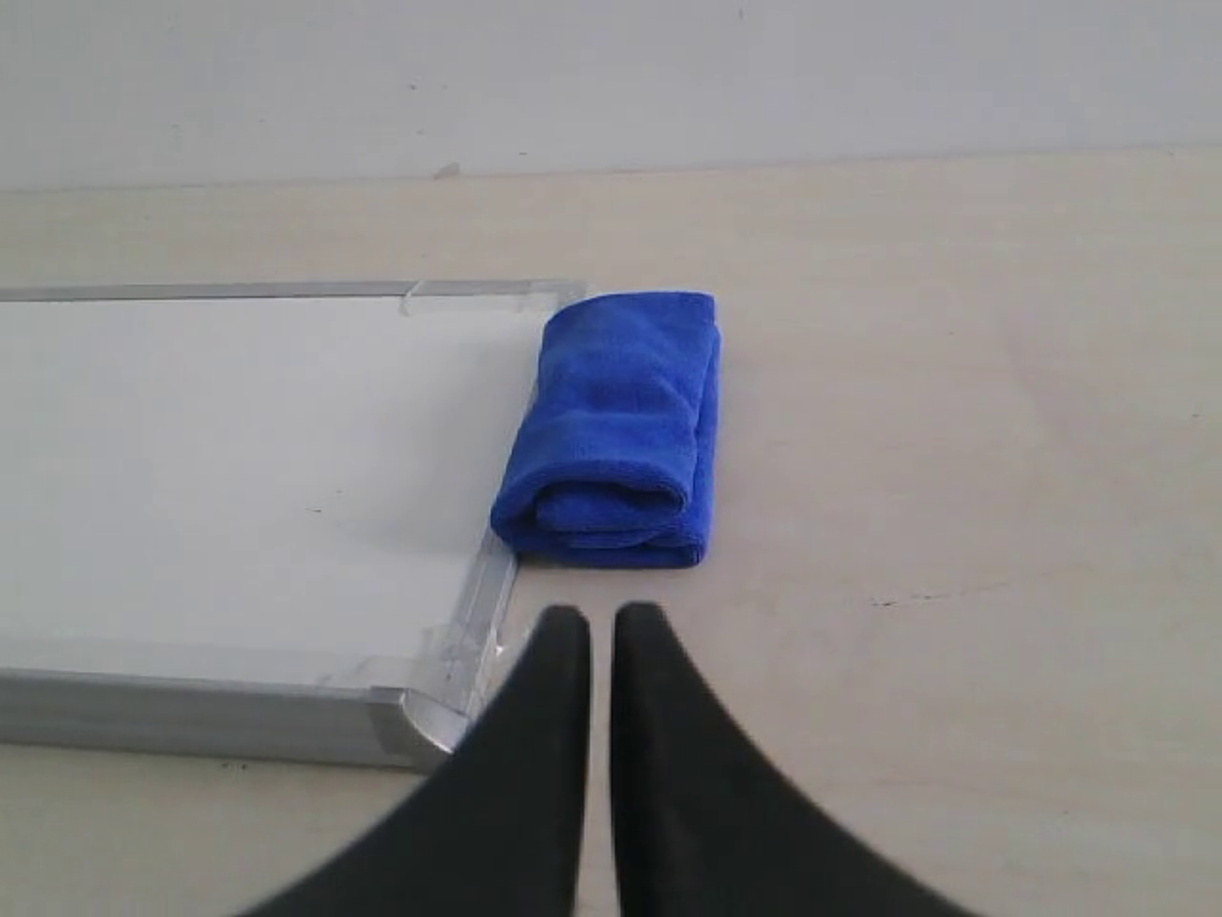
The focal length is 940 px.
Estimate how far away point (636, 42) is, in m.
0.616
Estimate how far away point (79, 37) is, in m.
0.662
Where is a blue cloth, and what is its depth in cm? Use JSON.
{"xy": [608, 476], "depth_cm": 33.4}
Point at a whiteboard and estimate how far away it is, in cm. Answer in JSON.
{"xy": [252, 472], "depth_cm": 42.3}
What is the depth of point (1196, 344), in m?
0.433
